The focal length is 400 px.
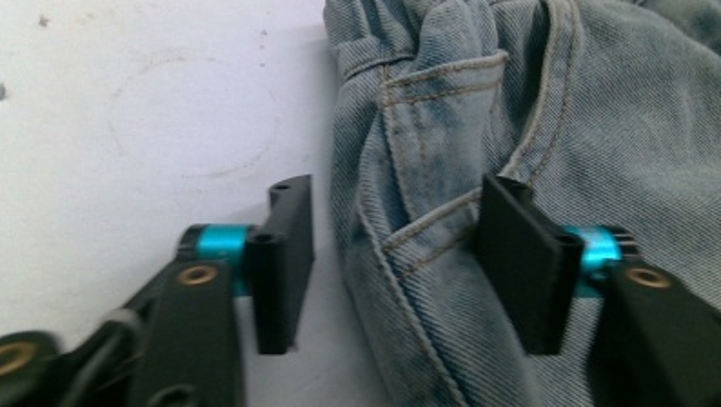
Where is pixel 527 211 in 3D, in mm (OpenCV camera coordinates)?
(32, 2, 75)

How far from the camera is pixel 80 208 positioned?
0.10m

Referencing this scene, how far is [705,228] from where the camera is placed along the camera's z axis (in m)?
0.10

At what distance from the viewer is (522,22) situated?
105mm

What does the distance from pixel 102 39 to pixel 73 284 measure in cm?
8.7

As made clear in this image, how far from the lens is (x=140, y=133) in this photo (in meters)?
0.12

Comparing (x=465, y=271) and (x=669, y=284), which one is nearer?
(x=669, y=284)

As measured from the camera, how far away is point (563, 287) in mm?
67

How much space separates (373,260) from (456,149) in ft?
0.11

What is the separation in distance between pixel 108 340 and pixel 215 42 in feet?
0.38

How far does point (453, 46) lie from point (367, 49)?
0.02 m

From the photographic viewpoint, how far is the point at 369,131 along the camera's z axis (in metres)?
0.10

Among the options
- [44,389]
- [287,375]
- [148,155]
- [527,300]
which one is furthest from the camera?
[148,155]

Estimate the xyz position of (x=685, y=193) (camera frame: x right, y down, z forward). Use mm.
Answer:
(86, -3, 103)

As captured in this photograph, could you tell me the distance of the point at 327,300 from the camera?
0.10m

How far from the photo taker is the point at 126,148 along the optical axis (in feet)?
0.37

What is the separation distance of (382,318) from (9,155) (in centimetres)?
10.8

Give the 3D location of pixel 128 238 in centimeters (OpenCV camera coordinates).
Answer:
(-6.0, 0.9, 10.1)

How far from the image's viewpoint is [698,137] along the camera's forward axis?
0.11 meters

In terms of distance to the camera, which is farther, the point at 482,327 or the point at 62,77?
the point at 62,77

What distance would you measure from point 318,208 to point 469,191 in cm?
4.5

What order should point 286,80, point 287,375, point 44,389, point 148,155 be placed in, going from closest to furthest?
point 44,389 < point 287,375 < point 148,155 < point 286,80

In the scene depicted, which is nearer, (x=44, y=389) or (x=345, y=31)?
(x=44, y=389)
